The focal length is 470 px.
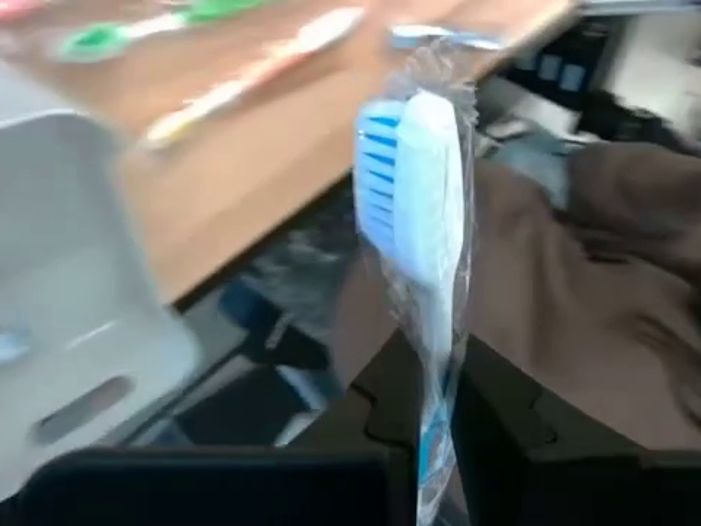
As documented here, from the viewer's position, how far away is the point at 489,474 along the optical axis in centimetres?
6.4

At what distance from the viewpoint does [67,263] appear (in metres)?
0.301

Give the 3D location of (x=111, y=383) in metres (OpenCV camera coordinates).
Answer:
(-0.167, 0.085, 0.341)

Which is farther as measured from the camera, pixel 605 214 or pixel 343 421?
pixel 605 214

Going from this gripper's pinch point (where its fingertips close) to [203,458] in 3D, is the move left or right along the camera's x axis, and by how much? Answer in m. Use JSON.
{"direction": "left", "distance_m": 0.029}

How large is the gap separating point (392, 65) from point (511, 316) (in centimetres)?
27.2

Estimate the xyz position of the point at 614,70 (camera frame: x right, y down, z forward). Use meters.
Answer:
(0.427, -0.311, 0.733)

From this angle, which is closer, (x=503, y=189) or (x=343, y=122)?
(x=343, y=122)

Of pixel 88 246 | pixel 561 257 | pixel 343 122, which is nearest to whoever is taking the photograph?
pixel 88 246

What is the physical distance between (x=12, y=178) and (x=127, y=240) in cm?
6.8

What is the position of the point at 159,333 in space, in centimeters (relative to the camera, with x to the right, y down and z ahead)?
(-13.9, 5.2, 35.6)

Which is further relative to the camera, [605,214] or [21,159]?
[605,214]

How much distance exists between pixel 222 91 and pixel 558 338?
1.284ft

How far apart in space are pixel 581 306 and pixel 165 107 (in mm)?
444

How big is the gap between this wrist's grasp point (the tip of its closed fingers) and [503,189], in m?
0.527

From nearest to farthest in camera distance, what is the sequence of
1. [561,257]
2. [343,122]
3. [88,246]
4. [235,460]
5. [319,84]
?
[235,460], [88,246], [319,84], [343,122], [561,257]

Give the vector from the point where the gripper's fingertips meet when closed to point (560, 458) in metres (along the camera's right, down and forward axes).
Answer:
(0.003, -0.001, -0.063)

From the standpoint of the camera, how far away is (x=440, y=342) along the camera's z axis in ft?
0.289

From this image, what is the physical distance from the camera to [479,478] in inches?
2.69

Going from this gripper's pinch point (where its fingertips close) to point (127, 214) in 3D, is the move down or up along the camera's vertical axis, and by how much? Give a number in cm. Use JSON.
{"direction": "up", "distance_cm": 4.9}

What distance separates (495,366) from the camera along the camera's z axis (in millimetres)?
78

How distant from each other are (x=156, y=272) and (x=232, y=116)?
13.3 centimetres

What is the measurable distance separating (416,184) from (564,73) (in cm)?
84.4

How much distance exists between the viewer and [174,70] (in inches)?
11.28

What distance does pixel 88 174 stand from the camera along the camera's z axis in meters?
0.271

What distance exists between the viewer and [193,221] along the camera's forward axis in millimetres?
368

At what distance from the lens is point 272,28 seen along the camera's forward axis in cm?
31.3
